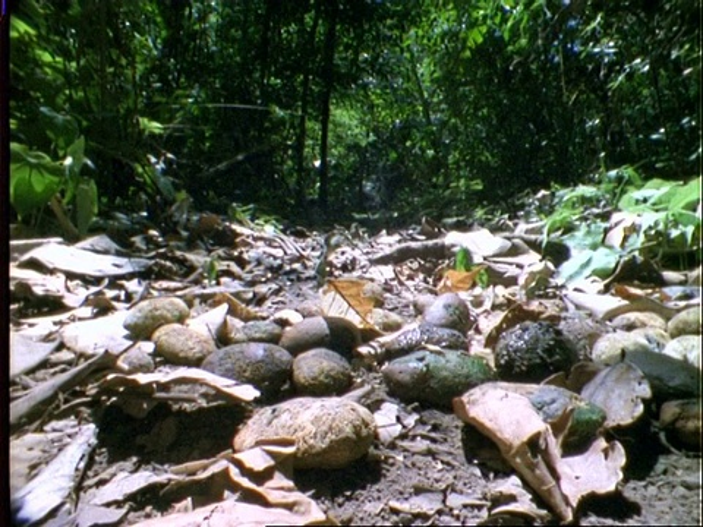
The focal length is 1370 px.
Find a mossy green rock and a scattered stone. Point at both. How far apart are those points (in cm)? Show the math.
Mossy green rock: pixel (435, 375), depth ≈ 94.4 cm
Scattered stone: pixel (314, 431), depth ≈ 96.7 cm
Difference in the image plane ≈ 9.4 cm
Depth difference = 96.7 - 94.4 = 2.3 cm
Distance = √(difference in the image plane² + depth difference²) = √(9.4² + 2.3²) = 9.7 cm
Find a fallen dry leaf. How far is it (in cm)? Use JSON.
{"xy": [541, 447], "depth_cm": 90.0}
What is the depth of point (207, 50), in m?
1.067
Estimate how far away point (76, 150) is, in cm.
111.6
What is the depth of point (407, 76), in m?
0.976
